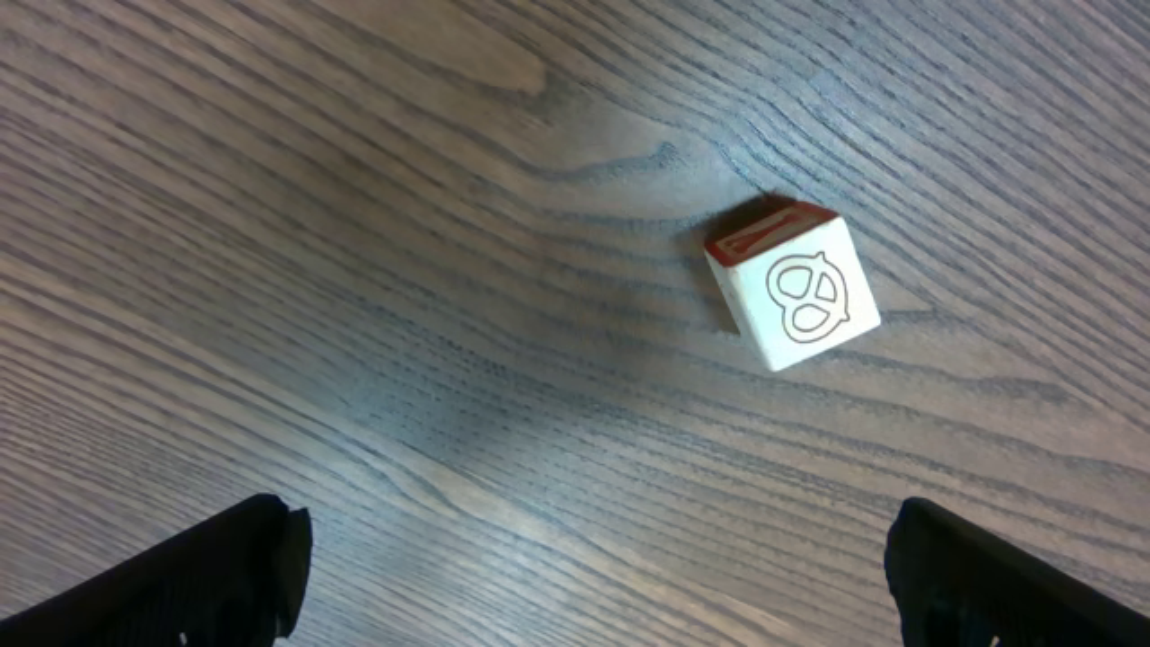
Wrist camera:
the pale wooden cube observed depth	14 cm.
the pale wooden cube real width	3 cm.
